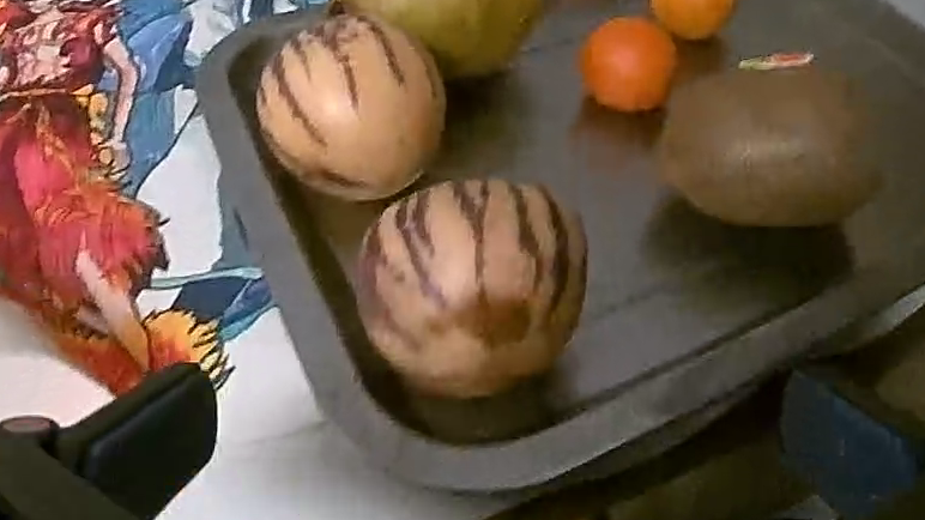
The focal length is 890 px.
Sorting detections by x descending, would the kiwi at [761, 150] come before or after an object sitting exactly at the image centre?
before
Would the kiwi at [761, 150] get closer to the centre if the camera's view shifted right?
yes
